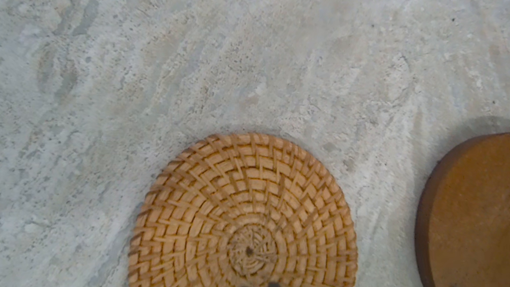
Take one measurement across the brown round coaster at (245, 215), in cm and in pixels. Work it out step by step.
Real size: about 10.6 cm
Opposite edges: (130, 252), (356, 266)
Apparent size = sqrt((356 - 130)^2 + (266 - 252)^2) = 226 px
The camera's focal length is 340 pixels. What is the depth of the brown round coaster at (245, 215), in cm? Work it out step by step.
Depth = focal length * real size / apparent size = 340 * 10.6 / 226 = 15.9 cm
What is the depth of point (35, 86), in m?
0.16
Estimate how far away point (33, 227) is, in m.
0.15
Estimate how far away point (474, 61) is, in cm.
19.6
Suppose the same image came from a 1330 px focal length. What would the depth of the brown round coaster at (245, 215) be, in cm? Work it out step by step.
Depth = focal length * real size / apparent size = 1330 * 10.6 / 226 = 62.4 cm
